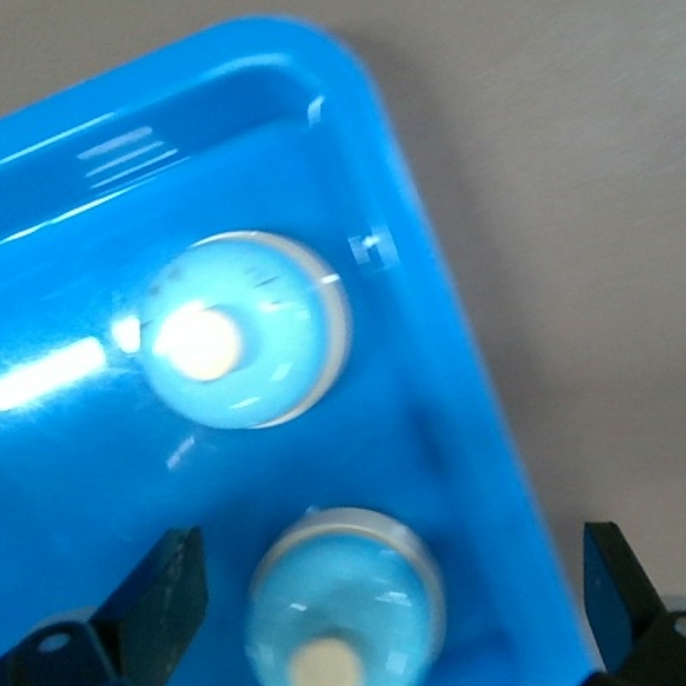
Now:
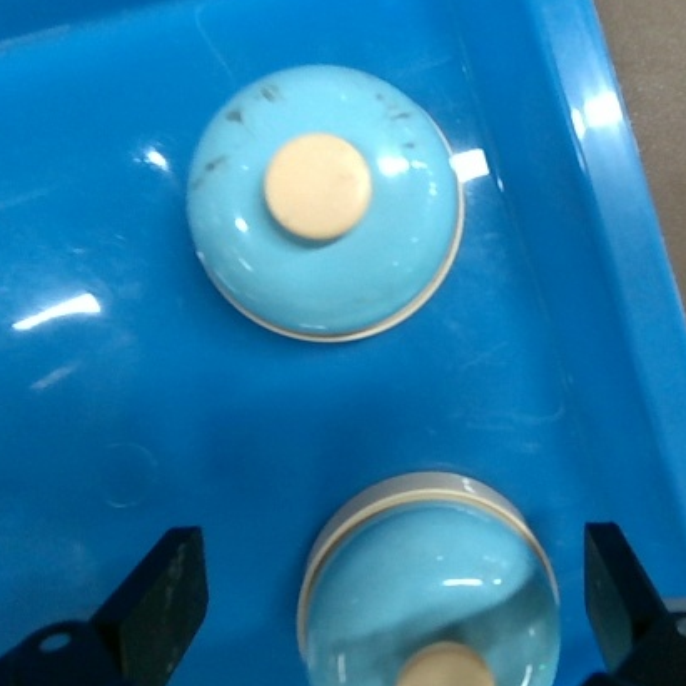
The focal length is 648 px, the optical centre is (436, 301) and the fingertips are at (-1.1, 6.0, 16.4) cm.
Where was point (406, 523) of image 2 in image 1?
[311, 550]
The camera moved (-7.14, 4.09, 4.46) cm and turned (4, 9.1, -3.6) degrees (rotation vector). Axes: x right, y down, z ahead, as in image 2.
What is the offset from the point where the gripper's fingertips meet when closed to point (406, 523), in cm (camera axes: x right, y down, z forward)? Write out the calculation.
Same point in image 1: (311, 550)
Lens distortion: small
Without the rotation = (311, 550) rotated by (-4, -9.1, 3.6) degrees = (176, 605)
Parallax in x = 176 - 406 = -230 px
Pixels from centre = 176 - 436 = -260 px
Depth = (focal length · move right - pixels from centre · move ahead) / parallax = (648 · (-7.14) - (-260) · 4.46) / (-230) = (-4626.72 - (-1159.6)) / (-230) = -3467.12 / (-230) = 15.1 cm
Right of the camera = (x - centre x) · depth / focal length = (406 - 436) · 15.1 / 648 = -0.7 cm
Down from the camera = (y - centre y) · depth / focal length = (523 - 301) · 15.1 / 648 = 5.2 cm
From the fingertips = (right, down, depth) - fingertips = (-0.7, 5.2, 15.1) - (-1.1, 6.0, 16.4) = (0.4, -0.8, -1.3) cm
Between the fingers? yes
